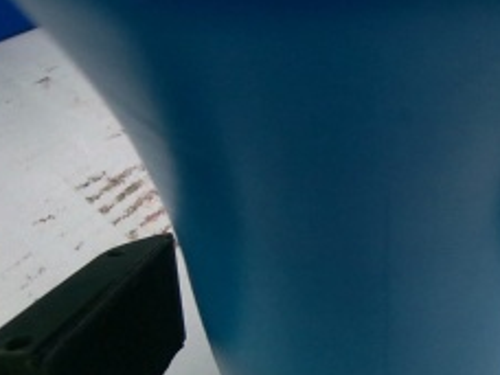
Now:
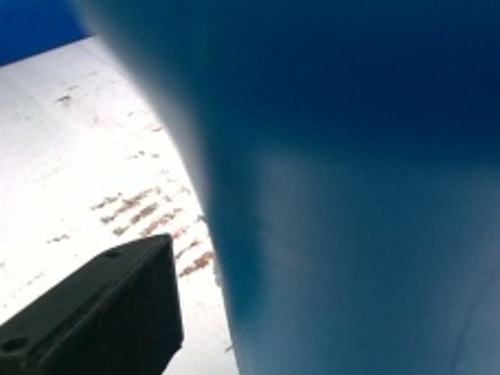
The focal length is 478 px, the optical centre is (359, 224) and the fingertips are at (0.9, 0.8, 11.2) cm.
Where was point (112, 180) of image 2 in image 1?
[96, 160]
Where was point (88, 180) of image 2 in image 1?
[72, 161]
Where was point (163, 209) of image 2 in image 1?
[147, 185]
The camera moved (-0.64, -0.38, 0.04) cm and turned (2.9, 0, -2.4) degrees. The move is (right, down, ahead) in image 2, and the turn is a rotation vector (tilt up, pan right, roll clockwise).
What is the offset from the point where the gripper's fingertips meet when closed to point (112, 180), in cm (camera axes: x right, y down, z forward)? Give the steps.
In image 1: (96, 160)
Lens distortion: small
With the camera's turn undone = (96, 160) rotated by (-2.9, 0, 2.4) degrees = (100, 174)
Shift in x = 100 - 112 = -12 px
Pixels from centre = 100 - 359 = -259 px
Depth = (focal length * move right - pixels from centre * move ahead) / shift = (478 * (-0.64) - (-259) * 0.04) / (-12) = (-305.92 - (-10.36)) / (-12) = -295.56 / (-12) = 24.6 cm
Right of the camera = (x - centre x) * depth / focal length = (112 - 359) * 24.6 / 478 = -12.7 cm
Down from the camera = (y - centre y) * depth / focal length = (180 - 224) * 24.6 / 478 = -2.3 cm
Offset = (right, down, depth) - fingertips = (-12.7, -2.3, 24.6) - (0.9, 0.8, 11.2) = (-13.6, -3.1, 13.4) cm
Between the fingers? no
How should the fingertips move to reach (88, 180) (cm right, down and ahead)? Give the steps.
In image 1: (72, 161)
Lens distortion: small
With the camera's turn undone = (72, 161) rotated by (-2.9, 0, 2.4) degrees = (76, 174)
Shift in x = 76 - 88 = -12 px
Pixels from centre = 76 - 359 = -283 px
Depth = (focal length * move right - pixels from centre * move ahead) / shift = (478 * (-0.64) - (-283) * 0.04) / (-12) = (-305.92 - (-11.32)) / (-12) = -294.6 / (-12) = 24.6 cm
Right of the camera: about -14.1 cm
Down from the camera: about -2.3 cm
Offset = (right, down, depth) - fingertips = (-14.1, -2.3, 24.6) - (0.9, 0.8, 11.2) = (-15.0, -3.1, 13.4) cm
Between the fingers? no
